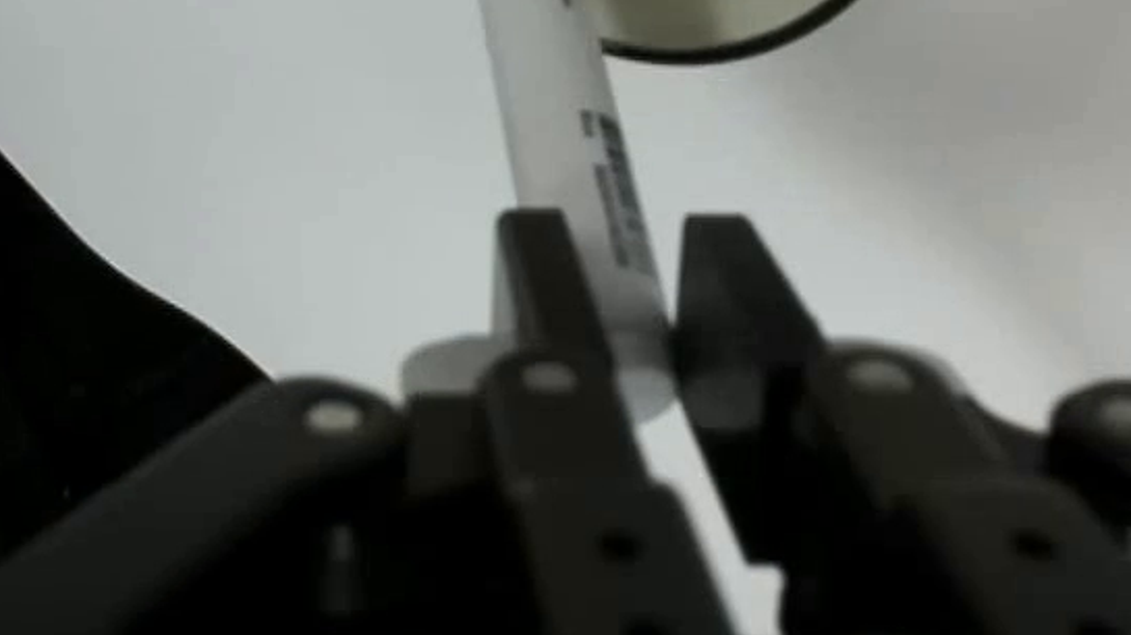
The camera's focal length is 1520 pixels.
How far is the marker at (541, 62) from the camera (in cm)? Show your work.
Physical size ≈ 1.3 cm
Opposite edges: (495, 73), (598, 49)
Size in pixels = √((598 - 495)² + (73 - 49)²) = 106 px
Depth = focal length × physical size / size in pixels = 1520 × 1.3 / 106 = 18.6 cm
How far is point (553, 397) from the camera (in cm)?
12.5
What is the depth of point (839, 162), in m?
0.35
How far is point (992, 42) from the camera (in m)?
0.31
